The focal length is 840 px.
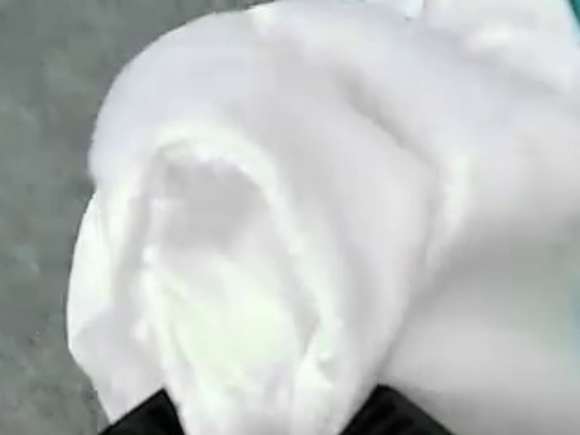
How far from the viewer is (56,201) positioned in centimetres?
24.7

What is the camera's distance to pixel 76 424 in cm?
24.7

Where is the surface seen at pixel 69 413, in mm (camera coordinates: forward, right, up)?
(248, -65, -58)

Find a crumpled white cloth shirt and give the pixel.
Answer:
(378, 216)

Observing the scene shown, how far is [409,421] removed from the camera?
0.112m

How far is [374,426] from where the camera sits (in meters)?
0.113

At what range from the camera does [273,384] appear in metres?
0.117

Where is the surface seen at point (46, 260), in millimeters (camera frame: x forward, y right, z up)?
(248, -71, -13)

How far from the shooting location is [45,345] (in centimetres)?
24.9

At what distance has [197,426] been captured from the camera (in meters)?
0.112

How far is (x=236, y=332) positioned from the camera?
4.74 inches
